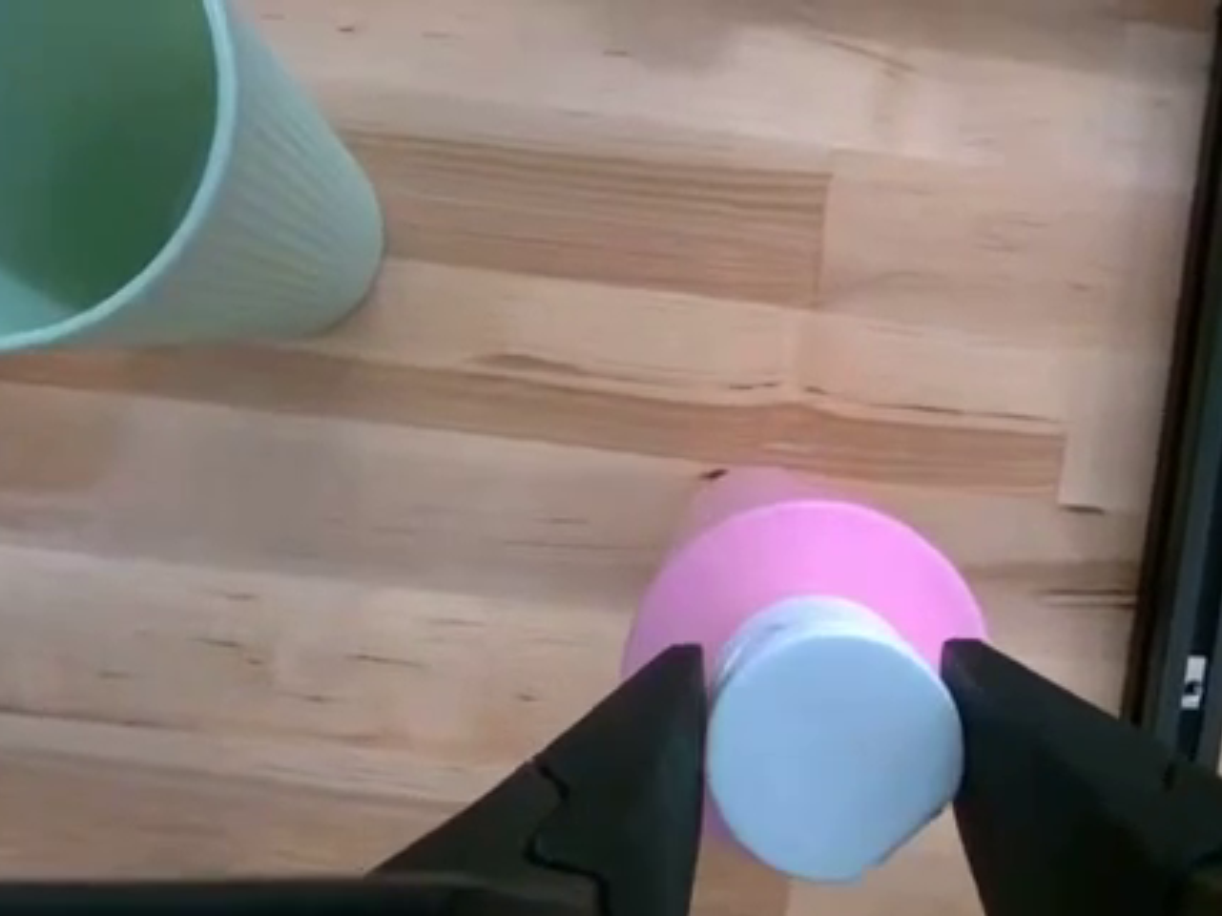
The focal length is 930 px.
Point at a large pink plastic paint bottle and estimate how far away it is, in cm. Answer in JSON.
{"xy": [817, 645], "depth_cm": 9.2}
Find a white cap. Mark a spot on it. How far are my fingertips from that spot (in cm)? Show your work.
Where the fingertips would meet: at (839, 672), depth ≈ 10.9 cm
White cap: at (834, 742), depth ≈ 9.3 cm
Forward = object depth - fingertip depth = 9.3 - 10.9 = -1.6 cm
Right of the fingertips ≈ -0.2 cm
Down from the fingertips ≈ 0.4 cm
Distance = √(forward² + right² + down²) = √((-1.6)² + (-0.2)² + 0.4²) = 1.7 cm
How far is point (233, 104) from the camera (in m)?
0.140
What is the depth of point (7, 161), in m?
0.187
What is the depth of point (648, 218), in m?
0.249
